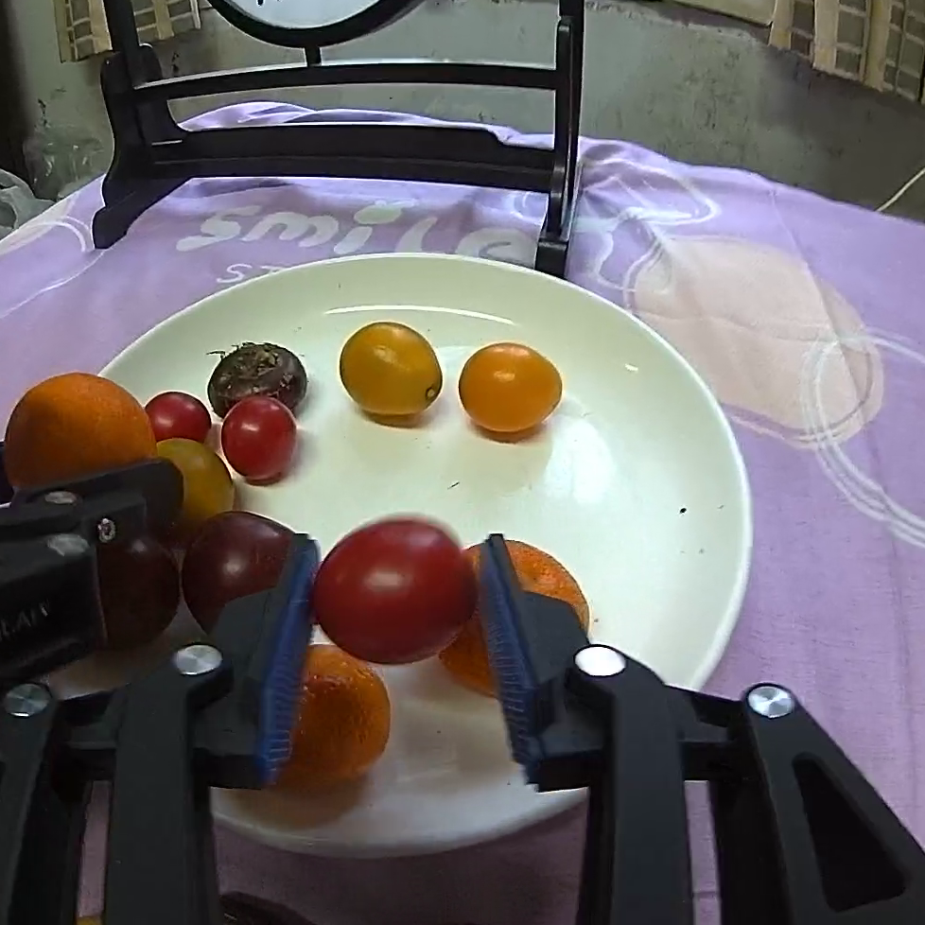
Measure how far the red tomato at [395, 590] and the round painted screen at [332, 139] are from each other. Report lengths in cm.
about 35.9 centimetres
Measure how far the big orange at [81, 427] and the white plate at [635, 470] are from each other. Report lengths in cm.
about 18.5 centimetres
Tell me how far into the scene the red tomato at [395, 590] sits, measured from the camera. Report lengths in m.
about 0.098 metres
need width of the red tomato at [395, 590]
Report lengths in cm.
about 3.0 centimetres
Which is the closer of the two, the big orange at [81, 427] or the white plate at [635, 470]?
the big orange
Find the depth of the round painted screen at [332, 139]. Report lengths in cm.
about 37.9 centimetres
